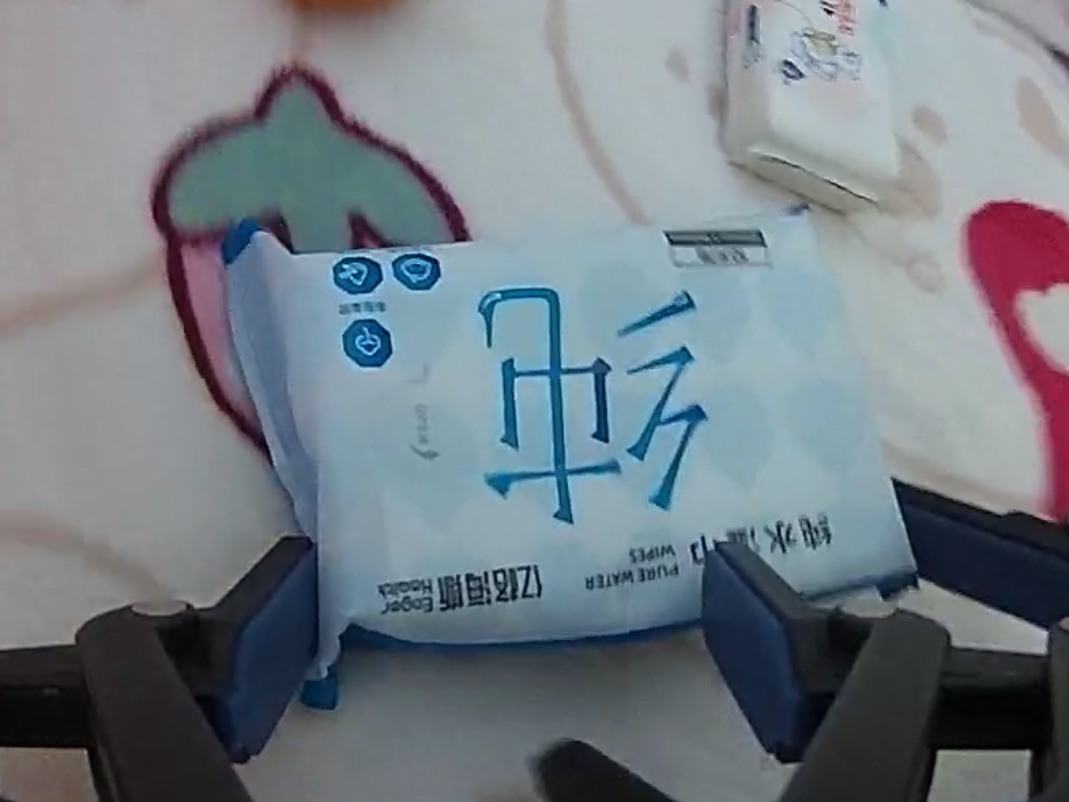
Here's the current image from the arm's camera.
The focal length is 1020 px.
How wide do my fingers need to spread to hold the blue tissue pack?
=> 2.6 inches
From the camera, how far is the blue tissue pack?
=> 6.2 inches
